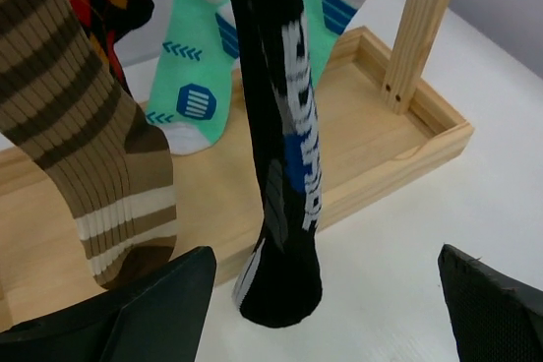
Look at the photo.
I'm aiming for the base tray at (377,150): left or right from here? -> right
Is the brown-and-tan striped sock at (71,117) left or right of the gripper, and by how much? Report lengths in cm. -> left by 14.3 centimetres
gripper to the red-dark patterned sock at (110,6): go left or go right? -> left
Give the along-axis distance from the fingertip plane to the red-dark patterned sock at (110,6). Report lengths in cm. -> 27.2 centimetres
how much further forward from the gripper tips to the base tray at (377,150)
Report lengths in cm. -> 30.1 centimetres
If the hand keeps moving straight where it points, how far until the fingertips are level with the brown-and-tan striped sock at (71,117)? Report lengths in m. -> 0.095 metres
